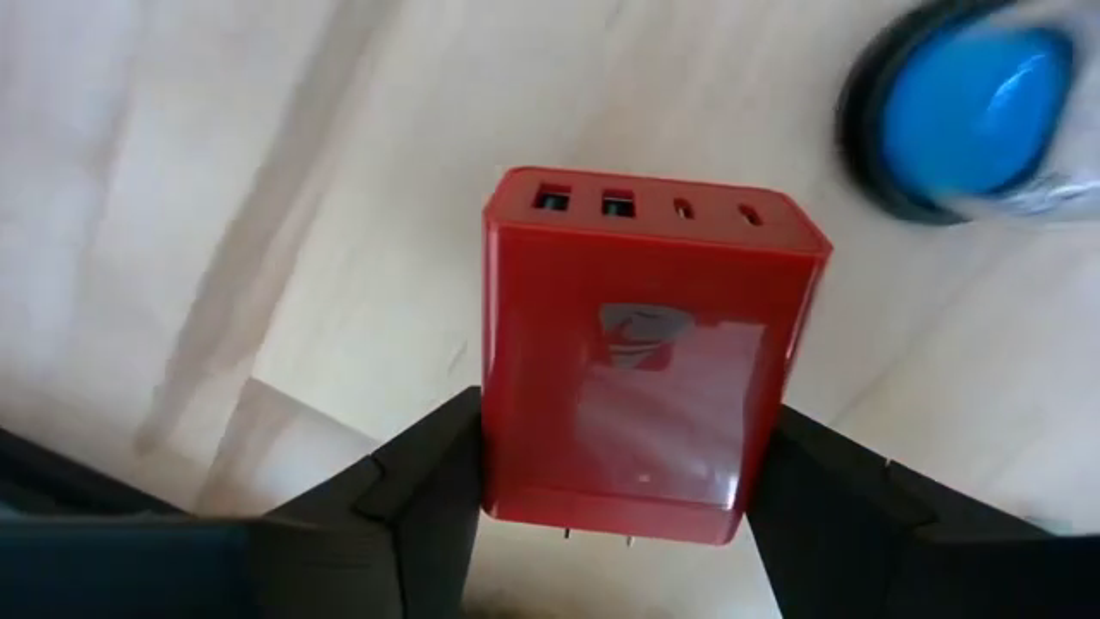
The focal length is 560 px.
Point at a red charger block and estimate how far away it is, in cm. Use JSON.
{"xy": [640, 377], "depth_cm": 7.9}
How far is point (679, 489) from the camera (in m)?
0.087
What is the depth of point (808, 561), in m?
0.076
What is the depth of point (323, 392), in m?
0.155
